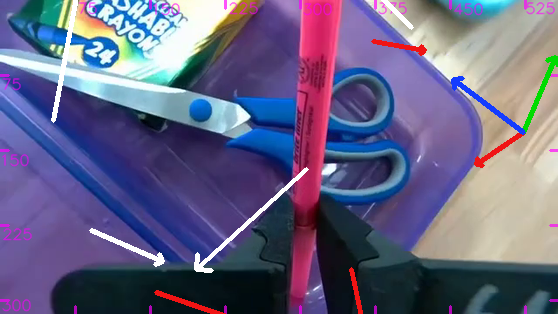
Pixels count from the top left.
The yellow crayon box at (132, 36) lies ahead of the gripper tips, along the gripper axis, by 49 mm.
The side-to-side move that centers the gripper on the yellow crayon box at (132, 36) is 82 mm to the left.
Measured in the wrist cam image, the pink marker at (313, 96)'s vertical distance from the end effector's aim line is 45 mm up.
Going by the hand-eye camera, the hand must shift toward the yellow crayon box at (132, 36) up.
